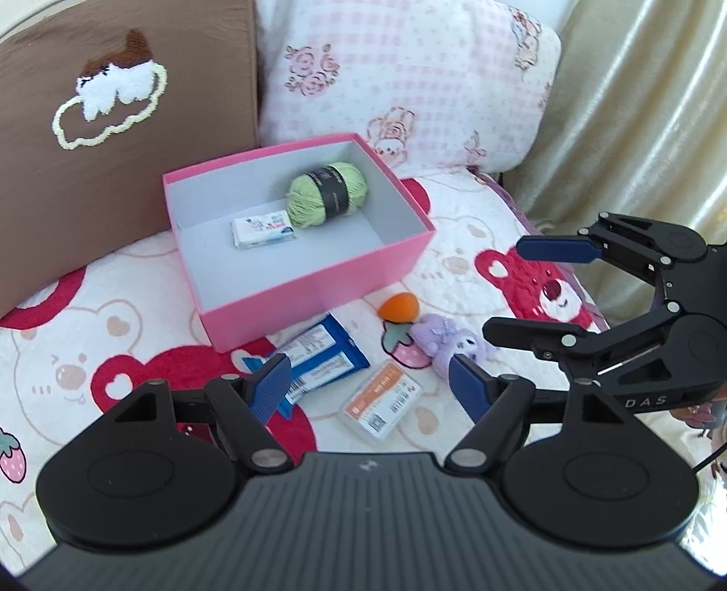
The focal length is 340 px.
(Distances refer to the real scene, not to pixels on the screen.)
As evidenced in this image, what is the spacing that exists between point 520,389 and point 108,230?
474mm

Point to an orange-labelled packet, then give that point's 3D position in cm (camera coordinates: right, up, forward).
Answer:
[381,404], at (1.6, -13.5, 35.1)

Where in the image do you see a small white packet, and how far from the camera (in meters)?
[264,227], 0.448 meters

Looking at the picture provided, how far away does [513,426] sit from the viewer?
0.226 ft

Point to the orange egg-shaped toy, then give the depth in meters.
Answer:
[400,307], 0.428 meters

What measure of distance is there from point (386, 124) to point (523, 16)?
37.2cm

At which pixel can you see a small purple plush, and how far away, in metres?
(449, 344), 0.406 metres

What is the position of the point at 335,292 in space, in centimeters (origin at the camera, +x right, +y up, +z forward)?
(-3.6, -1.3, 38.9)

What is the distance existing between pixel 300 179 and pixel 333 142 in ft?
0.255

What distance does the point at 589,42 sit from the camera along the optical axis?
1.814 feet

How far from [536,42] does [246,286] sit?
69.0 cm

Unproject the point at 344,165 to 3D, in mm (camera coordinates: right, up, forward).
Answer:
(-32, 167, 475)

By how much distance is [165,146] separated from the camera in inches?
13.00

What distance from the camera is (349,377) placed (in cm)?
39.3

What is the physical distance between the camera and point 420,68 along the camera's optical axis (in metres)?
0.451

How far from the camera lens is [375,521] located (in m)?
0.044

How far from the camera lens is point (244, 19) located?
29.8 centimetres

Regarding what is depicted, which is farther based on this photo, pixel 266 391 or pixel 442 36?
pixel 442 36

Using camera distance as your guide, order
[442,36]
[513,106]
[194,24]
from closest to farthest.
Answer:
1. [194,24]
2. [442,36]
3. [513,106]

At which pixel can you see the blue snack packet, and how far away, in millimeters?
(313, 357), 379 millimeters

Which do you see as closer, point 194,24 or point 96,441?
point 96,441

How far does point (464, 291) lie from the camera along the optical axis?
0.498 meters

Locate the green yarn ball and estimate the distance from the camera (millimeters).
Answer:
(326, 192), 447 millimeters
